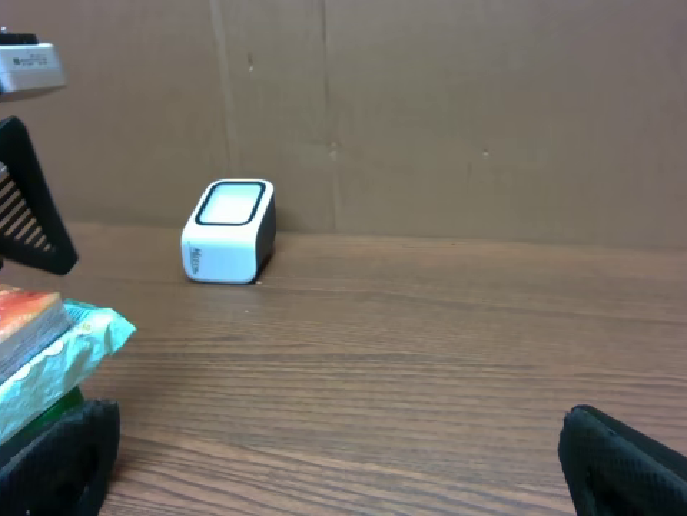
1. If you measured straight from the spot at pixel (312, 36) to the spot at pixel (630, 75) with a ruler, what would you get in metres? Tell me briefly.
About 0.356 m.
2. Locate the brown cardboard wall and estimate the distance from the camera (metres).
(533, 116), 0.534 m
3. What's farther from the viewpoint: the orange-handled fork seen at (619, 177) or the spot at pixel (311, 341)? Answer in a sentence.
I can't find the orange-handled fork in this picture.
